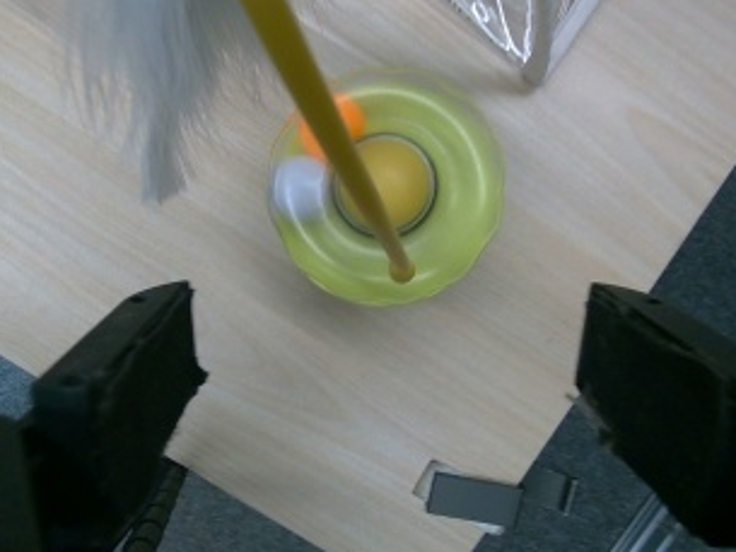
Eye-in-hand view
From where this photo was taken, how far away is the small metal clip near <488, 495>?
25.3 centimeters
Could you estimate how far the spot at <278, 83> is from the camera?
23.5 centimeters
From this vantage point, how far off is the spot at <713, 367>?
6.7 centimeters
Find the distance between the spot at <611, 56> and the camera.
24.7 centimeters
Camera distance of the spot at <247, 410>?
24.4 centimeters
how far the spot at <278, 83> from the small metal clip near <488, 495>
21.7 centimeters
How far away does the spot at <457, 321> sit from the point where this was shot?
24.9 centimeters
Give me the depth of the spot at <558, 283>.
25.3 centimeters
